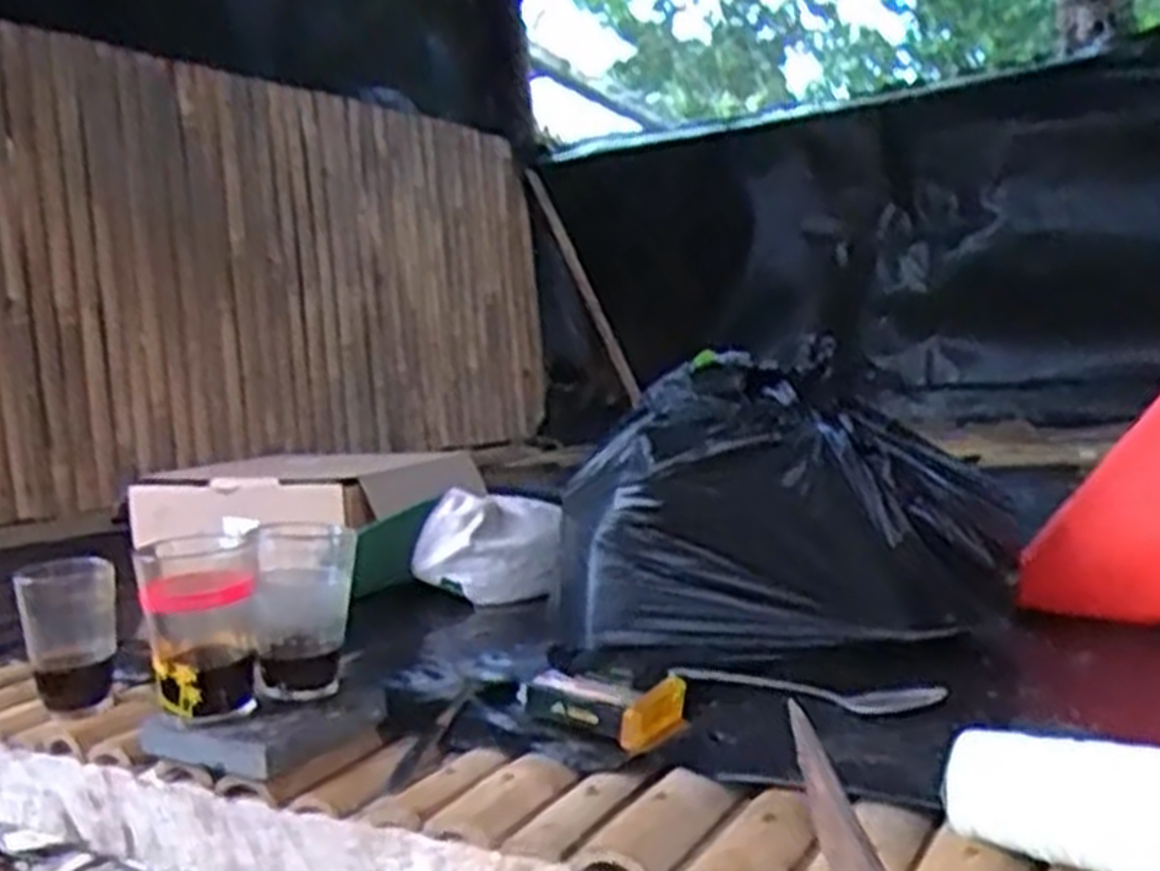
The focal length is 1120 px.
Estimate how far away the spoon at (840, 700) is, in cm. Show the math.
Opposite edges: (669, 674), (947, 695)
True size across the view ≈ 16.5 cm
Apparent size = √((947 − 669)² + (695 − 674)²) = 279 px
Depth = focal length × true size ÷ apparent size = 1120 × 16.5 ÷ 279 = 66.2 cm
